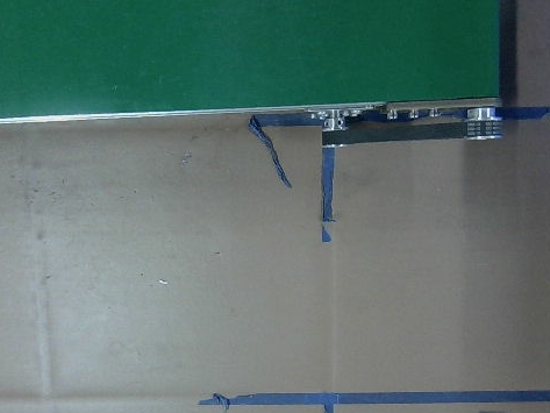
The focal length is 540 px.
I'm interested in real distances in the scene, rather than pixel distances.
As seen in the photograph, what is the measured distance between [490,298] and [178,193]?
10.92 inches

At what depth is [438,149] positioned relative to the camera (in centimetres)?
44.9

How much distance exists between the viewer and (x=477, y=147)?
1.470ft

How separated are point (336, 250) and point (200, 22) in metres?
0.208

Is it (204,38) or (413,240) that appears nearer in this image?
(204,38)

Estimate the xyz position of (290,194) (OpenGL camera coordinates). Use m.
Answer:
(0.013, 0.010, -0.453)

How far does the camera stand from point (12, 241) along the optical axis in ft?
1.505

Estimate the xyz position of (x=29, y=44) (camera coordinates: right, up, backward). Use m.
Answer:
(-0.170, 0.112, -0.378)

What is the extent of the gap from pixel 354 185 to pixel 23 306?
0.302m

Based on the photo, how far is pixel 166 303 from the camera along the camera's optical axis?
0.461 m

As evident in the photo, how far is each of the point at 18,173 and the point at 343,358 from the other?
31.8 centimetres

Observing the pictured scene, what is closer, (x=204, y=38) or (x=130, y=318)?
(x=204, y=38)

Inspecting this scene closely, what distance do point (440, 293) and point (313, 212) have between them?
128mm

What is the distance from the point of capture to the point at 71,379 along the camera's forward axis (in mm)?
467

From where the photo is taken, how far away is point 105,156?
0.453 meters

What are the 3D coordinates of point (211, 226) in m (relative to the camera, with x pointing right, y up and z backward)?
(-0.054, -0.017, -0.456)

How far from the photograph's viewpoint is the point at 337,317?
45.9cm

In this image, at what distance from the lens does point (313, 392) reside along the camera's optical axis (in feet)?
1.523

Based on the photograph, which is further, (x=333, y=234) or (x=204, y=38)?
(x=333, y=234)

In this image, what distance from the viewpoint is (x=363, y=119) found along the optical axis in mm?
393

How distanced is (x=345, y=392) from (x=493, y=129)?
0.814 ft
